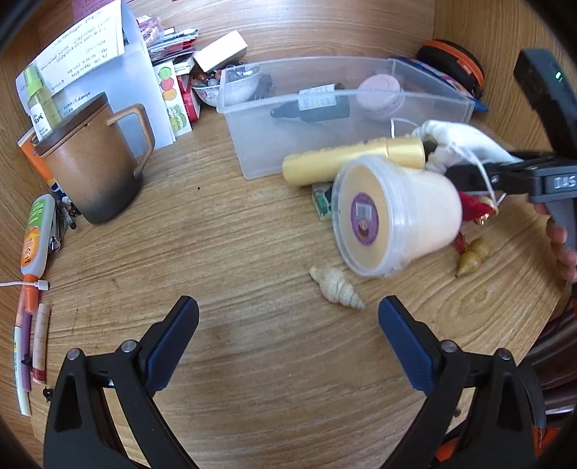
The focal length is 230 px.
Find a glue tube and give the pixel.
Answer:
(36, 236)

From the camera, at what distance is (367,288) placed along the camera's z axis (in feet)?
0.442

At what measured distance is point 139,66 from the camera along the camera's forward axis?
16.7cm

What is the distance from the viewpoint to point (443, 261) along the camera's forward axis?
13.9 centimetres

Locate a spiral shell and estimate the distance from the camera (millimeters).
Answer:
(336, 286), 129 millimeters

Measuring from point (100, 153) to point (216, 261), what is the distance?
14.6 centimetres

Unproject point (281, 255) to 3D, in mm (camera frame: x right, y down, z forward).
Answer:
(-5, 14, 153)

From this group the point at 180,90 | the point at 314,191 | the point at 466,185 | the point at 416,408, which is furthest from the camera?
the point at 180,90

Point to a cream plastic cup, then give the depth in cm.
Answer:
(395, 214), 9.3 cm

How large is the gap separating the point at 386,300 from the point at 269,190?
0.131 meters

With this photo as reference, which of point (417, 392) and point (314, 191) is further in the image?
point (314, 191)

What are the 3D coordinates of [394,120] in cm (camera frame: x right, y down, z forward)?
(9.7, -10.4, 17.4)

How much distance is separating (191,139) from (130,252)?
0.564 feet

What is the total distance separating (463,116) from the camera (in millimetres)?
169

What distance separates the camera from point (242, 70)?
23.4 centimetres

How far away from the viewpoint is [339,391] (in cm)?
9.9

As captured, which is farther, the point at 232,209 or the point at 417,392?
the point at 232,209

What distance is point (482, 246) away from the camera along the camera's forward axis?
0.411 feet

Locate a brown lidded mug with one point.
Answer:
(91, 161)

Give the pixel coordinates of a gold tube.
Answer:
[347,161]

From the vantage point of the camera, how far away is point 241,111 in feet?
0.465

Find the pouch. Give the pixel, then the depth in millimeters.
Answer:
(459,137), 103 millimeters

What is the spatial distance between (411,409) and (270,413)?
0.261ft
